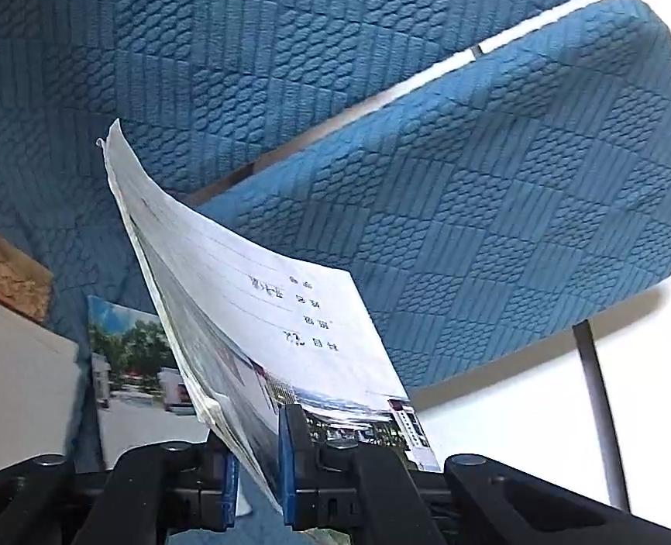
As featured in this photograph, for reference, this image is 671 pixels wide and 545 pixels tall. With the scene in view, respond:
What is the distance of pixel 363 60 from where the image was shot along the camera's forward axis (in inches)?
17.47

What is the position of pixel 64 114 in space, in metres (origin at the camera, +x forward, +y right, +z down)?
(0.449, -0.236, -0.142)

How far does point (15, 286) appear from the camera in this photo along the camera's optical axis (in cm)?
36.8

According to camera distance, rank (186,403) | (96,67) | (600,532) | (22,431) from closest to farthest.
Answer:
(600,532), (22,431), (96,67), (186,403)

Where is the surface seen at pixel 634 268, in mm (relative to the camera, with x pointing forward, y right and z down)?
(594, 349, -4)

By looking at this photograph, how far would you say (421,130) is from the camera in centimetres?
45.6

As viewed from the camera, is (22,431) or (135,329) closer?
(22,431)

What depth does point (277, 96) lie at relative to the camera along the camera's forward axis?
462 mm

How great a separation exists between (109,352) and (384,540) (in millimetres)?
426

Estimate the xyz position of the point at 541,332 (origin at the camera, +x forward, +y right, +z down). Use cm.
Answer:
(64.6, 24.7, 7.1)

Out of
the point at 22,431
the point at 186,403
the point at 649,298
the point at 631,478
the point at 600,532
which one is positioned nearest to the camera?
the point at 600,532

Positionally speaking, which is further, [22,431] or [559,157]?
[559,157]

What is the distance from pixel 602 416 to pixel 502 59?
1.540 feet

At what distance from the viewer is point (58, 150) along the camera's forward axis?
0.455m

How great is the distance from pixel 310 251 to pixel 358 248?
0.047 m

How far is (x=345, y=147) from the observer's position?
1.538 feet

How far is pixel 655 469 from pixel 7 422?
0.681 metres

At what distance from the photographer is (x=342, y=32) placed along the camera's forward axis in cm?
43.0

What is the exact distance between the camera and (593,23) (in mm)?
407

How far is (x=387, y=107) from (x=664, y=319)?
0.502 meters

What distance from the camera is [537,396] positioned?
0.718m

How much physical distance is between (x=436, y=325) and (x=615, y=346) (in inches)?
11.00

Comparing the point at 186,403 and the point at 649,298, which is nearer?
the point at 186,403
